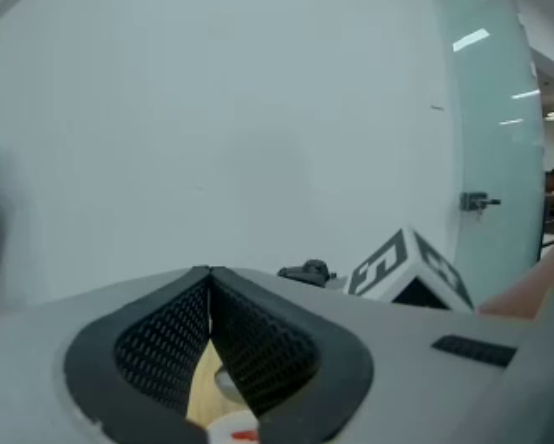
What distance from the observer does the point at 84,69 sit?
68.2 centimetres

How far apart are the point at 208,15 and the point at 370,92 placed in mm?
759

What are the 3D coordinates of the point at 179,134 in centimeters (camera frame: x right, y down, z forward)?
(-35.1, -31.1, 83.9)

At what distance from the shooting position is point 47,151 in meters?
0.720

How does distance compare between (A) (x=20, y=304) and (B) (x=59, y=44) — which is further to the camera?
(A) (x=20, y=304)

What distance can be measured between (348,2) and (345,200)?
88.6 cm

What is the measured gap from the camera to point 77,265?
85.1cm

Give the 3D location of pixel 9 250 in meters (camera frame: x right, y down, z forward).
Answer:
(-1.139, 0.227, 0.763)

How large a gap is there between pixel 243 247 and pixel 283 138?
440 mm

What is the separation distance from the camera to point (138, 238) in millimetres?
884

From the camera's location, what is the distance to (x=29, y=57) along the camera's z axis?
591mm

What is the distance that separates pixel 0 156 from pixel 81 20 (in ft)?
2.383

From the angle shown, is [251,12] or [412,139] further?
[412,139]

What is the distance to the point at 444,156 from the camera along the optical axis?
113.5cm

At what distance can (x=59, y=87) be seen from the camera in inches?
26.42

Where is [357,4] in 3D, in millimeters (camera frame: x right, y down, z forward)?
(437, -942, 897)

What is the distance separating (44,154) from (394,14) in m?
1.730

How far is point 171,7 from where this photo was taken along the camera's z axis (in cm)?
71.1

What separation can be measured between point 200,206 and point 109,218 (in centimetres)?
36.0

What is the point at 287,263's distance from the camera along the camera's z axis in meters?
1.035
